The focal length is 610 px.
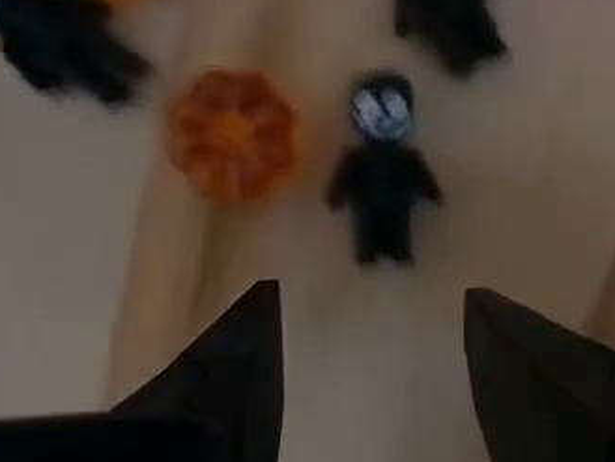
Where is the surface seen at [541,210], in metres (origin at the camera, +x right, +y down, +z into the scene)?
(0.047, -0.004, 0.117)

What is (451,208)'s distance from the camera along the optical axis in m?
0.12

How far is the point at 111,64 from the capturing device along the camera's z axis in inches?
4.28

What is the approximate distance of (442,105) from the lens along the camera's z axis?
114 mm

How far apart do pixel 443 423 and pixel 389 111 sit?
67 millimetres

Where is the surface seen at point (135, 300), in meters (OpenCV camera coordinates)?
(-0.034, 0.014, 0.124)

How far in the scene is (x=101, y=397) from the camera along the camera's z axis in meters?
0.13

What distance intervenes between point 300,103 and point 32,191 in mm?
54

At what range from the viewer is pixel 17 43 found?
0.351 ft

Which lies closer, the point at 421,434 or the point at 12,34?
the point at 12,34

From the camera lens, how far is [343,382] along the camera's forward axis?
4.98 inches

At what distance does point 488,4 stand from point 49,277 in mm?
100

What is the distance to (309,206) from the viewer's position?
0.389 ft

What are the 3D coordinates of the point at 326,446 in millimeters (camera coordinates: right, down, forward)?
(4, 46, 130)

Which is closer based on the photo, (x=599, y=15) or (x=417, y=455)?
(x=599, y=15)

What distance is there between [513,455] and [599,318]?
0.172 ft

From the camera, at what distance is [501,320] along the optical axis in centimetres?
8.7

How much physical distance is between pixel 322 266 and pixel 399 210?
0.066 feet

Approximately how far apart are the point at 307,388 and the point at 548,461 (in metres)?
0.06

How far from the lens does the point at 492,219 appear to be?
11.8cm

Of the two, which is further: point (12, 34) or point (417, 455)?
point (417, 455)
